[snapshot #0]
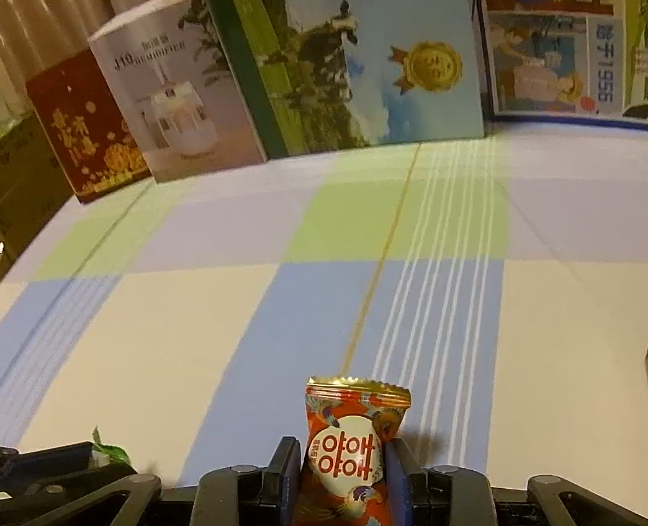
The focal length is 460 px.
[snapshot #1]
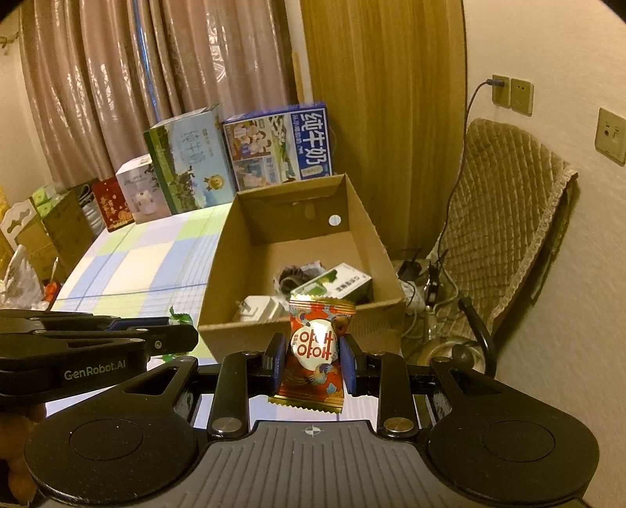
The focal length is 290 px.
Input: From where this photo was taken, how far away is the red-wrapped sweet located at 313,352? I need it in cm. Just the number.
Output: 13
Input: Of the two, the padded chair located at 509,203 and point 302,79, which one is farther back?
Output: point 302,79
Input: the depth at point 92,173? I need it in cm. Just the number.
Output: 145
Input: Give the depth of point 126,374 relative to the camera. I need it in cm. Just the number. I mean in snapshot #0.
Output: 27
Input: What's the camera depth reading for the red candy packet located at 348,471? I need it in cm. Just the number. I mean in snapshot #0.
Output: 12
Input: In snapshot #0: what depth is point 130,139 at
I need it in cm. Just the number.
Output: 46
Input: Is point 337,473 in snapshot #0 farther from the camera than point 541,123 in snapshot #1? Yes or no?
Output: No.
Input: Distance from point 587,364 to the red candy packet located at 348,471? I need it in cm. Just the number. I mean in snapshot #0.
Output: 14
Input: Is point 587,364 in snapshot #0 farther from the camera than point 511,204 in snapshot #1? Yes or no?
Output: No.
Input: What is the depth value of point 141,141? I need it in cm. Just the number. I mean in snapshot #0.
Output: 44
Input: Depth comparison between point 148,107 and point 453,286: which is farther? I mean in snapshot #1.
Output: point 148,107
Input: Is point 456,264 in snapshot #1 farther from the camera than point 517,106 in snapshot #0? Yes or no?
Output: Yes.
